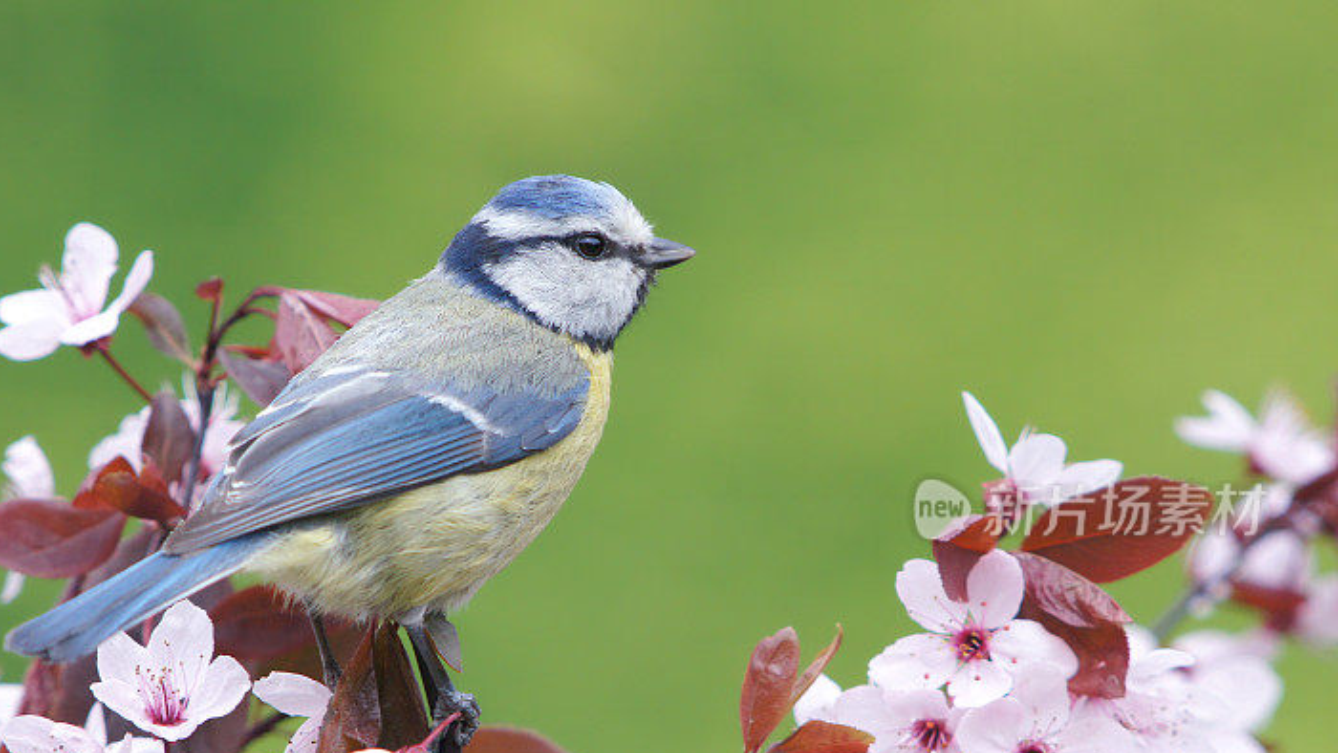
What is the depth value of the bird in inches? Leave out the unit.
14.3
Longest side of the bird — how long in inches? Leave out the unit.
4.3
